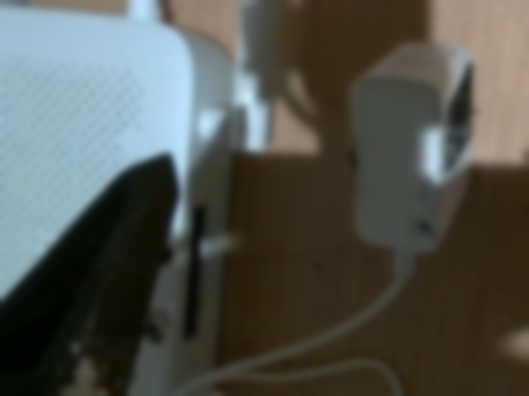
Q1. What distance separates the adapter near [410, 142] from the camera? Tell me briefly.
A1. Roughly 19.2 centimetres from the viewpoint.

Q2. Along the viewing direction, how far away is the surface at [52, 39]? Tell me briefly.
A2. Depth: 27.2 centimetres.

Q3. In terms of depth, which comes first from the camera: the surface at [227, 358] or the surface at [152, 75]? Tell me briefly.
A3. The surface at [152, 75] sits closer.

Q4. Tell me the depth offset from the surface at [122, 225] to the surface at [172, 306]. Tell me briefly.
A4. Roughly 17.6 centimetres farther from the camera.

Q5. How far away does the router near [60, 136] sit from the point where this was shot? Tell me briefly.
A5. It's roughly 27.4 centimetres from the lens.

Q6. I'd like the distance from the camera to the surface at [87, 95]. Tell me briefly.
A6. It's roughly 26.7 centimetres from the lens.

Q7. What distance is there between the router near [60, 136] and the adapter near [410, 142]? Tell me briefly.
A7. approx 14.6 centimetres

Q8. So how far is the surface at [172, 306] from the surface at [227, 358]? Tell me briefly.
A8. Looks like 4.8 centimetres.

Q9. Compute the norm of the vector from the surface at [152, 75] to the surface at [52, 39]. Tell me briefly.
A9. roughly 4.6 centimetres

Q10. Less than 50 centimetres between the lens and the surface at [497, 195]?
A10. Yes

